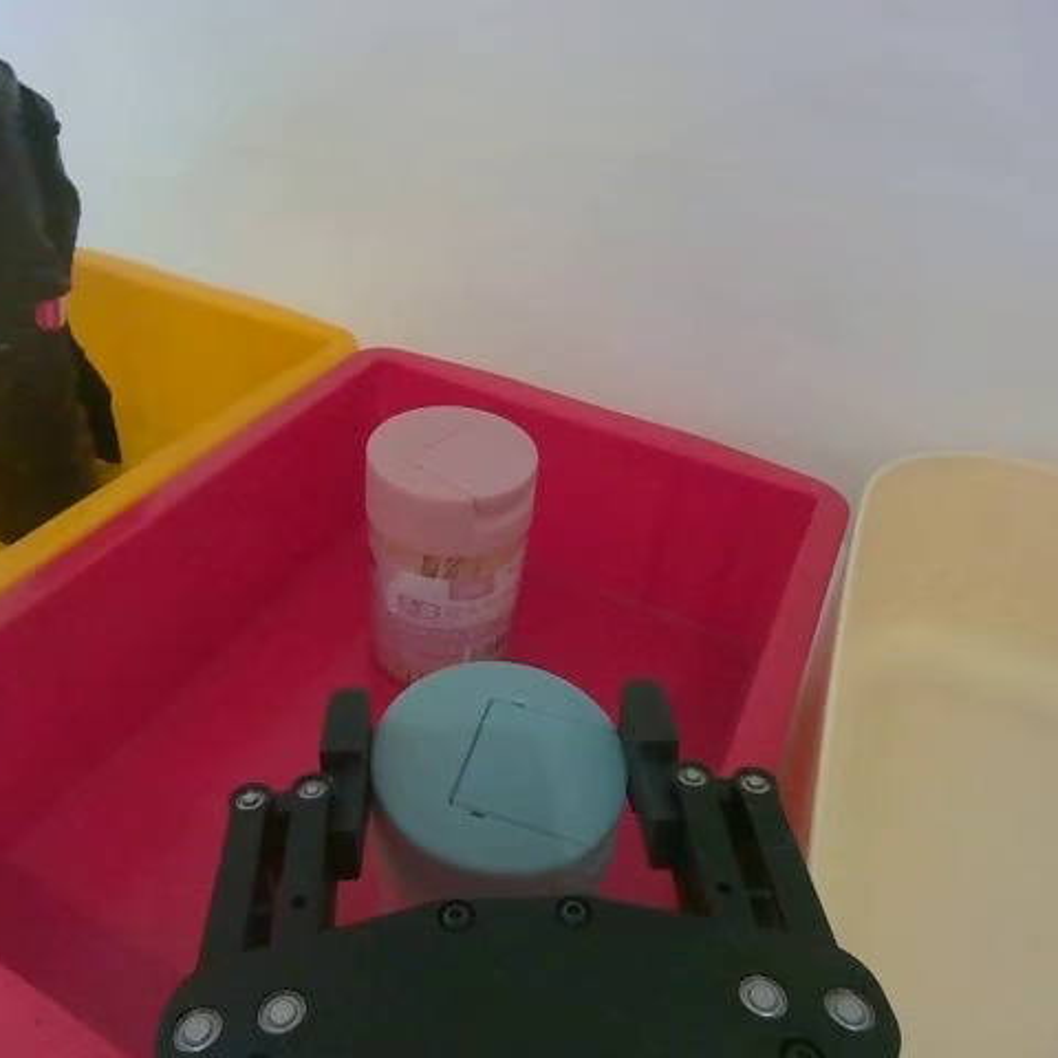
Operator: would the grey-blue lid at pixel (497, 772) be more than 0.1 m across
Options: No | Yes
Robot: No
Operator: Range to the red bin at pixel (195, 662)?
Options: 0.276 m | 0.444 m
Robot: 0.276 m
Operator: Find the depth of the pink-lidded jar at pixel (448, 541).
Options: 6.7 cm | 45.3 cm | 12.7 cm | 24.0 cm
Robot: 24.0 cm
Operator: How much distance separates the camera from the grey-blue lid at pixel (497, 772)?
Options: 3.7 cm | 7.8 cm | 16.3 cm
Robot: 16.3 cm
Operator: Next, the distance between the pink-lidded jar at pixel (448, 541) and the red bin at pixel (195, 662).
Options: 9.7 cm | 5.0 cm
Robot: 9.7 cm
